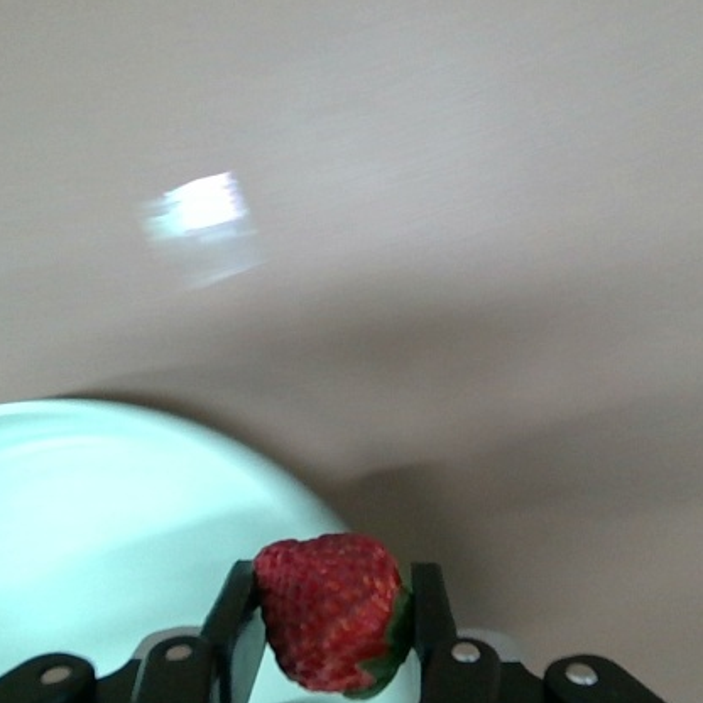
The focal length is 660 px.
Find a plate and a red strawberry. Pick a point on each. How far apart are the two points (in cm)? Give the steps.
Plate: at (46, 526), depth: about 21.3 cm
Red strawberry: at (332, 594), depth: about 13.3 cm
Gap in the image plane: about 9.9 cm
Depth gap = 21.3 - 13.3 = 8.0 cm
Distance = sqrt(gap in the image plane^2 + depth gap^2) = sqrt(9.9^2 + 8.0^2) = 12.7 cm
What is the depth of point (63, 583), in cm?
21.7
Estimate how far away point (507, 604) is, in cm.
21.9
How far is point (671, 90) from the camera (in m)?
0.193
